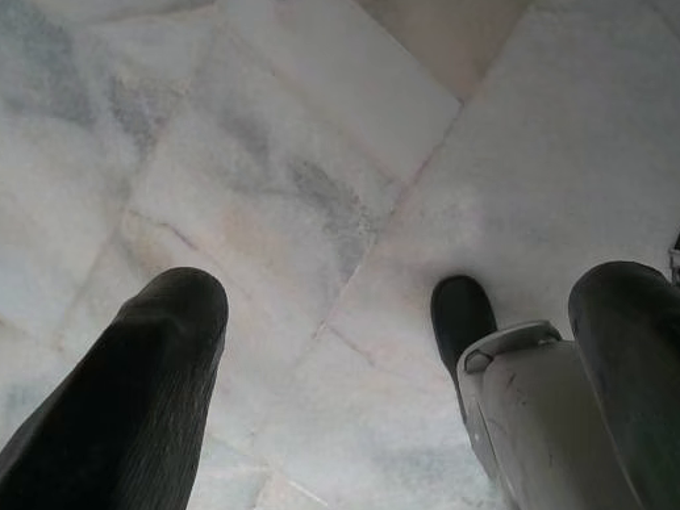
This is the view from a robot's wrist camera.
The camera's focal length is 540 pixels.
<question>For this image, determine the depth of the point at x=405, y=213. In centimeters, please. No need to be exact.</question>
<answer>59 centimetres.</answer>
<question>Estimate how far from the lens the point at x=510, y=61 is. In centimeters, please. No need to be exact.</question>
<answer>56 centimetres.</answer>
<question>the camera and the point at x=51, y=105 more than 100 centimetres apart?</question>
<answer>No.</answer>
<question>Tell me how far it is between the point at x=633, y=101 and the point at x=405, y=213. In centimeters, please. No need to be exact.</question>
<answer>27 centimetres.</answer>
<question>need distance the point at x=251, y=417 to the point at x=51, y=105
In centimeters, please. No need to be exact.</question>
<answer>42 centimetres.</answer>
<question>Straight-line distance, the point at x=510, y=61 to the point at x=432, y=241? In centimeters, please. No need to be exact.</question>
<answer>21 centimetres.</answer>
